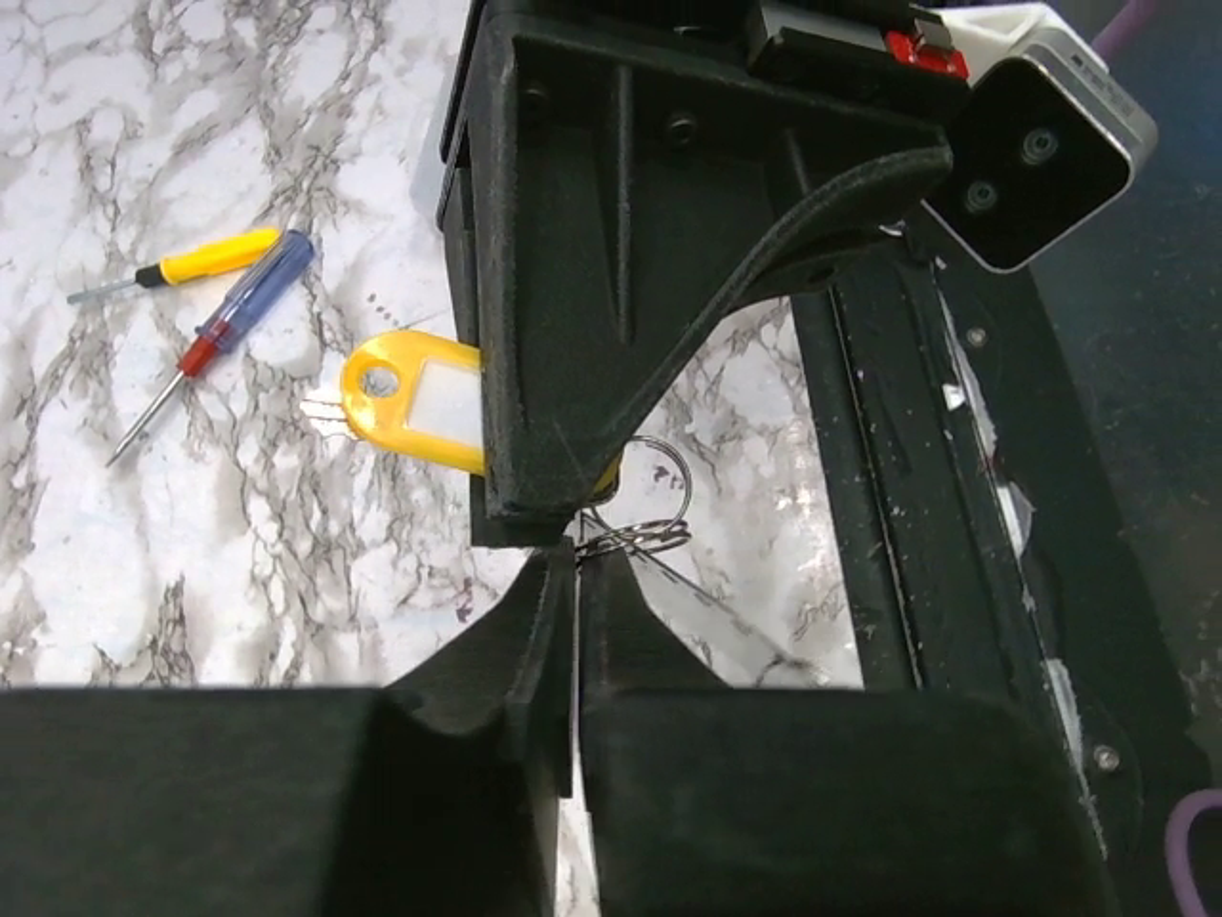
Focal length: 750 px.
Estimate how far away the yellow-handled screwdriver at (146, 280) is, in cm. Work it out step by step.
Physical span ~ 14.9 cm
Edge pixels: (74, 302), (275, 241)
Span in pixels = sqrt((275 - 74)**2 + (302 - 241)**2) = 210 px
Distance from the camera = focal length * physical span / span in pixels = 750 * 14.9 / 210 = 53.2 cm
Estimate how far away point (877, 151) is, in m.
0.154
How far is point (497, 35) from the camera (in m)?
0.120
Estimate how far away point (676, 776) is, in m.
0.031
